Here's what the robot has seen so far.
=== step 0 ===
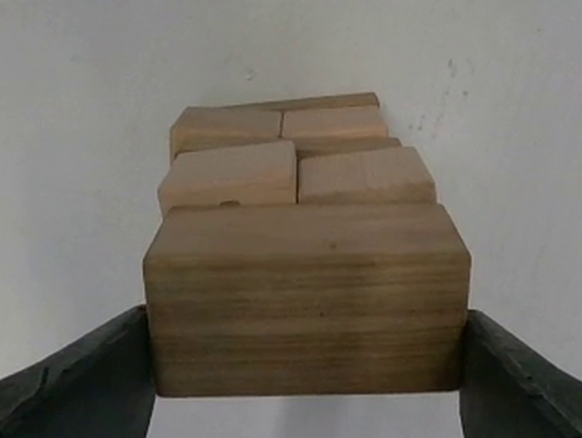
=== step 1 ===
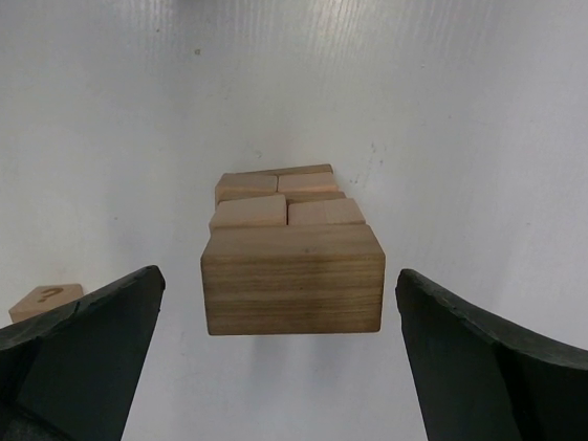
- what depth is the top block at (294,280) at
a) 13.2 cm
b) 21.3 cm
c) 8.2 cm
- a)
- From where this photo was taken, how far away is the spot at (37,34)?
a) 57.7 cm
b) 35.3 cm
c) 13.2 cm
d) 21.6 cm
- d)
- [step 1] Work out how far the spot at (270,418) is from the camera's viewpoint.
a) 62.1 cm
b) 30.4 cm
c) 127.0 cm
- b)
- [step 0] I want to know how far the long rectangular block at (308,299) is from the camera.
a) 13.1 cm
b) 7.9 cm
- a)
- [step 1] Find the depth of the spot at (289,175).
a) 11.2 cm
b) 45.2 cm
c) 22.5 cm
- c)
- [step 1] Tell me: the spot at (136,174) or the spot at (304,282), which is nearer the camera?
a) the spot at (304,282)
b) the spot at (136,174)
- a)
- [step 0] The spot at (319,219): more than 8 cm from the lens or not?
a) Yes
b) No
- a)
